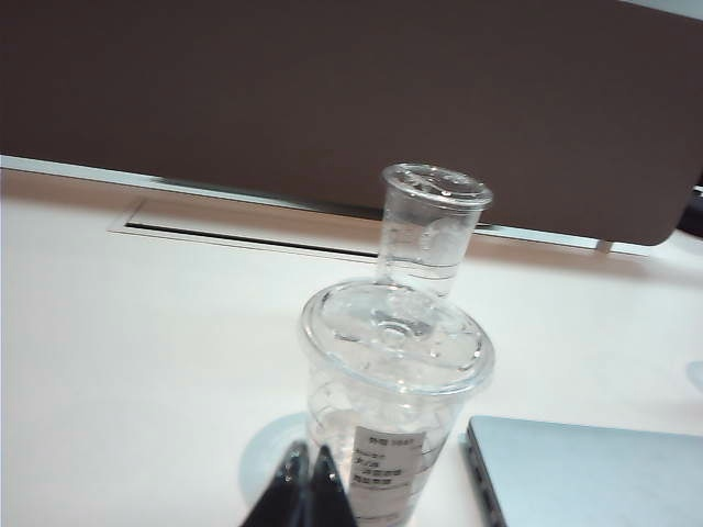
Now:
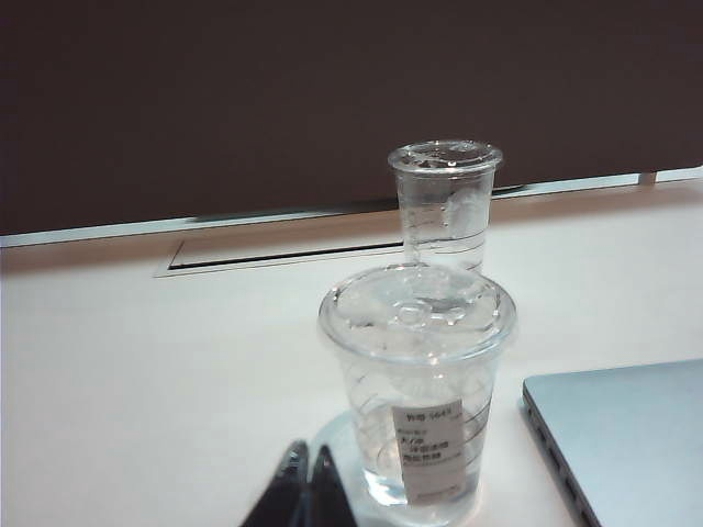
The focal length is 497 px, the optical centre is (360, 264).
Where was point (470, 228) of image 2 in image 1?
[446, 258]
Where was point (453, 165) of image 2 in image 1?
[446, 194]
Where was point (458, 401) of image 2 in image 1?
[422, 433]
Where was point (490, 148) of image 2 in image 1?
[482, 187]
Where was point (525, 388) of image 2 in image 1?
[470, 425]
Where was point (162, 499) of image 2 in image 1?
[81, 470]
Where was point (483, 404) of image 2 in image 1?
[442, 439]
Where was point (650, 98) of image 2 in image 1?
[625, 173]
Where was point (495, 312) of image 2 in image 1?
[476, 354]
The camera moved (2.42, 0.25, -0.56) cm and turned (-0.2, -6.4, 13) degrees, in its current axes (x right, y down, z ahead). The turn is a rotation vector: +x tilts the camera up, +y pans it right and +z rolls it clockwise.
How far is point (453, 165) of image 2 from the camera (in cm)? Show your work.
Match in image 1: (446, 194)
Lens distortion: small
Without the rotation = (446, 194) rotated by (0.2, 6.4, -13) degrees = (485, 166)
Parallax in x = 485 − 453 = 32 px
Pixels from centre = 485 − 360 = 125 px
Depth = (focal length × move right − pixels from centre × move ahead) / parallax = (497 × 2.42 − 125 × (-0.56)) / 32 = (1202.74 − (-70)) / 32 = 1272.74 / 32 = 39.8 cm
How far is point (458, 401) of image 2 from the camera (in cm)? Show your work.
Match in image 1: (422, 433)
Lens distortion: small
Without the rotation = (422, 433) rotated by (0.2, 6.4, -13) degrees = (516, 410)
Parallax in x = 516 − 458 = 58 px
Pixels from centre = 516 − 360 = 156 px
Depth = (focal length × move right − pixels from centre × move ahead) / parallax = (497 × 2.42 − 156 × (-0.56)) / 58 = (1202.74 − (-87.36)) / 58 = 1290.1 / 58 = 22.2 cm
